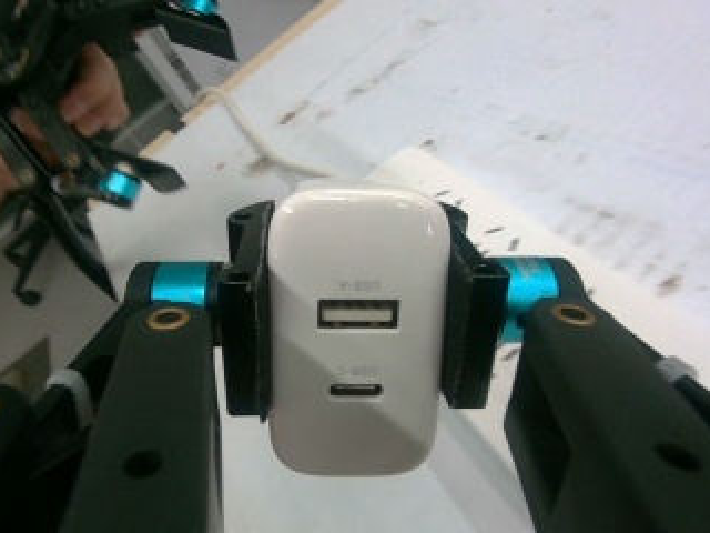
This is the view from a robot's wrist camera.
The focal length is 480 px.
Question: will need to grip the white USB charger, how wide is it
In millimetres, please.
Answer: About 32 millimetres

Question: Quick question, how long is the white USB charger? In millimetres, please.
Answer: About 57 millimetres

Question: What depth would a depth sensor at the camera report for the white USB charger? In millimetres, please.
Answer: About 91 millimetres

